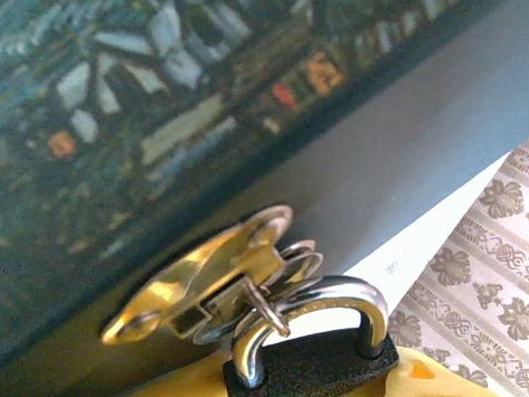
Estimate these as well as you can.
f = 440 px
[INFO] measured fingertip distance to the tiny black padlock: 0.9 inches
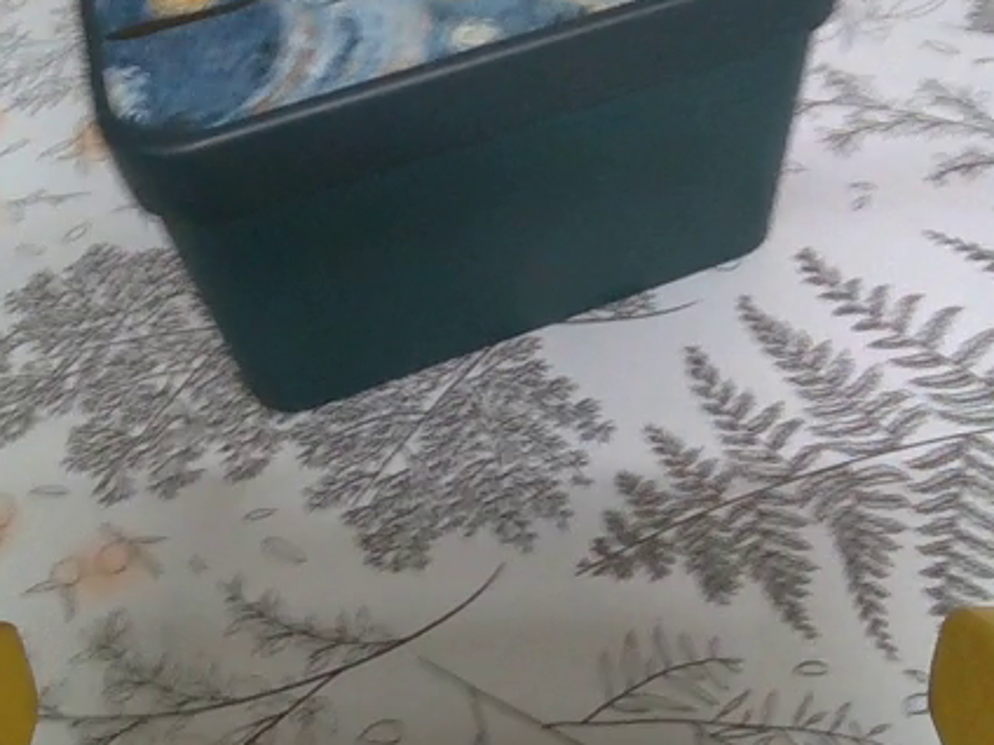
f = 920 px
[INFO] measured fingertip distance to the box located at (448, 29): 3.7 inches
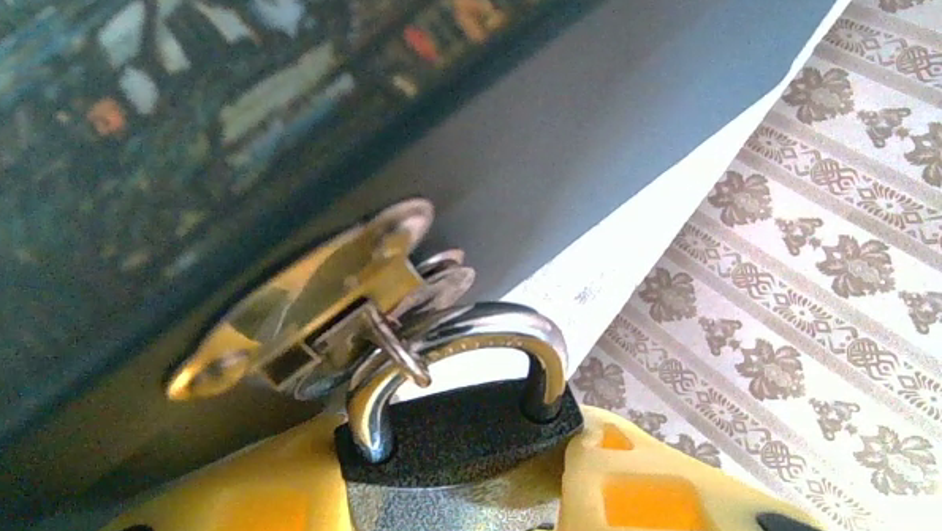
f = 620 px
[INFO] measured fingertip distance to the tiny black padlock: 0.8 inches
